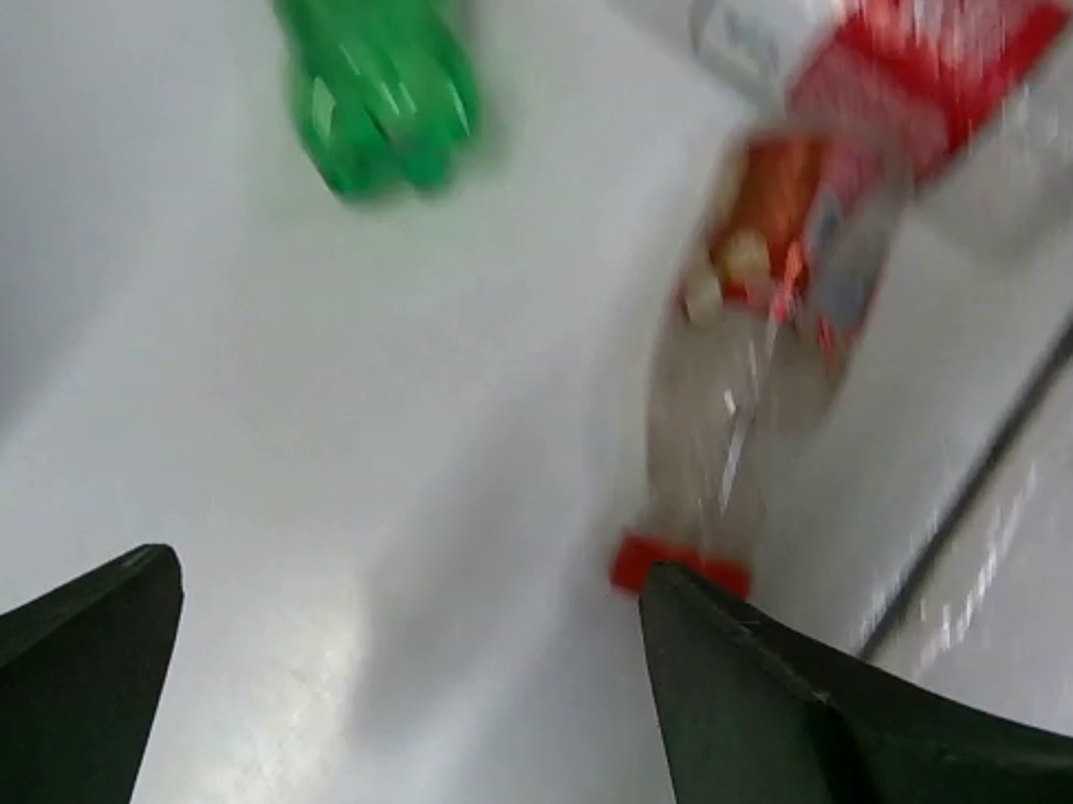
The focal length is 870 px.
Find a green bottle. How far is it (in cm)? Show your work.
Pixel: (384, 95)
Edge pixels: (291, 76), (461, 50)
Apparent span = √((461 - 291)² + (76 - 50)²) = 172 px
True span ≈ 5.3 cm
Distance from the camera = focal length · true span / apparent span = 870 · 5.3 / 172 = 26.8 cm
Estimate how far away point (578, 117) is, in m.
0.305
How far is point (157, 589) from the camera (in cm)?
14.2
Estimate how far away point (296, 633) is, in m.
0.281
